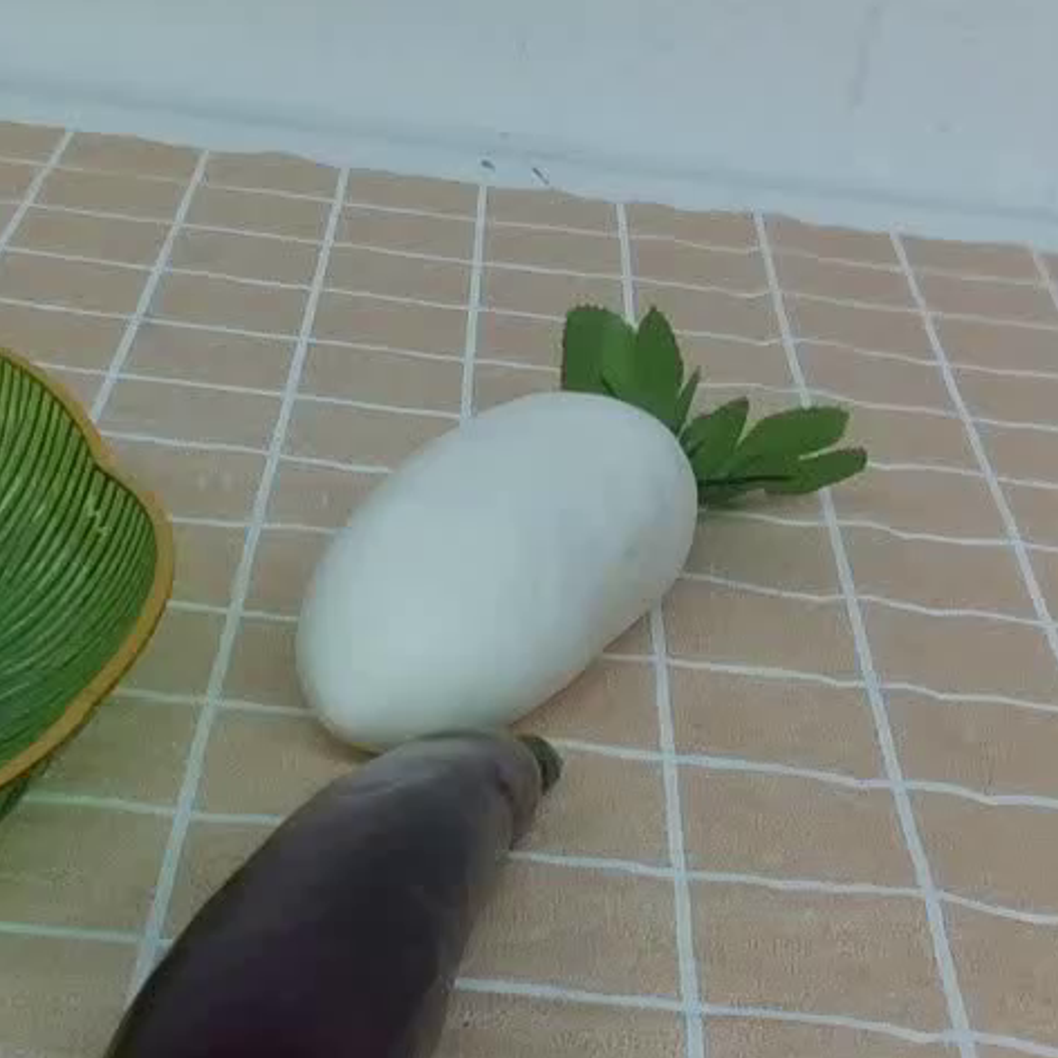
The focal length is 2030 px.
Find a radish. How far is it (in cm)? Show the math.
Location: (500, 565)
Edge pixels: (473, 416), (626, 627)
Size in the image = sqrt((626 - 473)^2 + (627 - 416)^2) = 261 px
Actual size ≈ 5.7 cm
Depth = focal length * actual size / size in the image = 2030 * 5.7 / 261 = 44.3 cm
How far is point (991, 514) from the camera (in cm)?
54.7
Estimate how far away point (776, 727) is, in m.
0.446
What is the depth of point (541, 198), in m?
0.724
